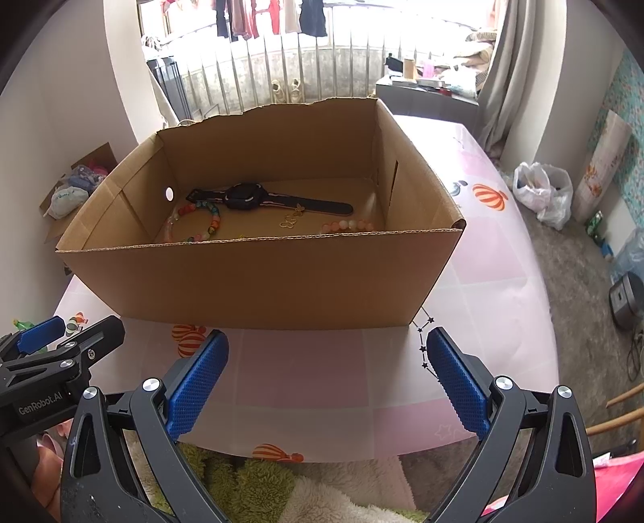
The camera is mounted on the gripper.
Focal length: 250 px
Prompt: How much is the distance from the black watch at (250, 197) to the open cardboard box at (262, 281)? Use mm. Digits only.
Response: 186

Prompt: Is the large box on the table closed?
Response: No, it's open.

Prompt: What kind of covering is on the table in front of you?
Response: The table has a pink and white checked cloth with orange balloon-like pictures on it.

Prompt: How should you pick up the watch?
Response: Grip it gently by its strap so that the face doesn't get scratched.

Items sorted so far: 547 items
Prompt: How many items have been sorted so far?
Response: 547 items

